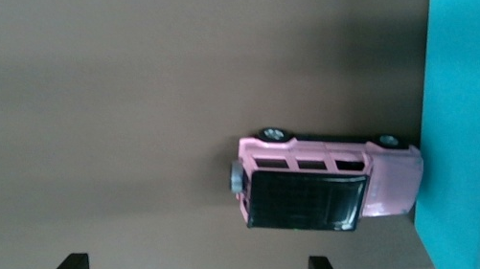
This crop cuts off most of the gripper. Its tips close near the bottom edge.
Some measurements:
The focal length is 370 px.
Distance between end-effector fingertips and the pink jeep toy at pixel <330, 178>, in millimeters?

75

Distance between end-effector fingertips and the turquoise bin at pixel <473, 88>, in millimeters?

138

